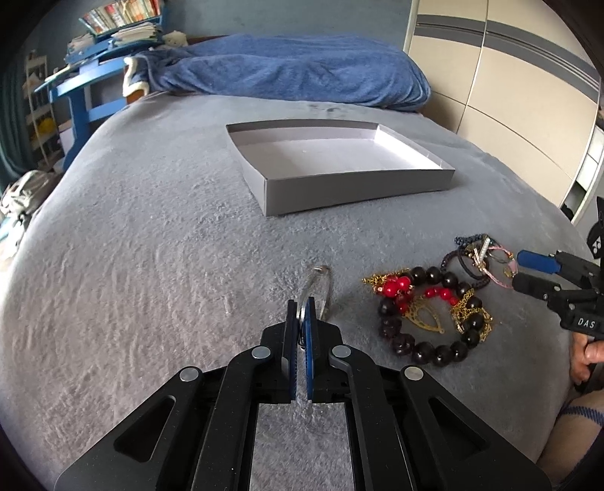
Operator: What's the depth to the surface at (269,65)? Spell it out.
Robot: Seven hundred twenty millimetres
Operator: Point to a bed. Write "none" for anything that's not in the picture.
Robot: (132,264)
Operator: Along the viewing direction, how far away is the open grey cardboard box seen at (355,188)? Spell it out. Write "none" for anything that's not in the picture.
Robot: Two hundred fifteen millimetres
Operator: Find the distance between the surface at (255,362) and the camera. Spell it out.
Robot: Seventy-one millimetres
